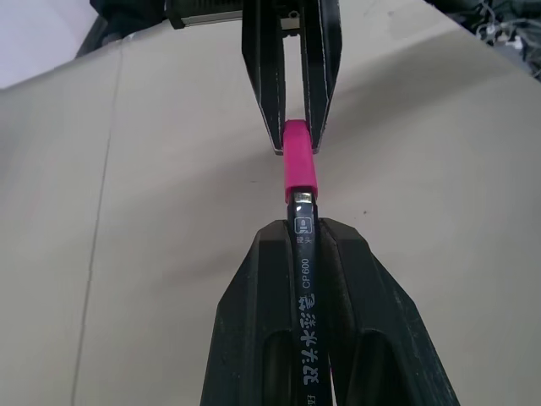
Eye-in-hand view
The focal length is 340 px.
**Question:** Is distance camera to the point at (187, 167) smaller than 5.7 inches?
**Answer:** No

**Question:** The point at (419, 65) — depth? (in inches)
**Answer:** 12.0

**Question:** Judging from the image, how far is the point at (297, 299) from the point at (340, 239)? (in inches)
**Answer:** 0.7

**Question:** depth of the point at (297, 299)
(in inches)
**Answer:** 3.0

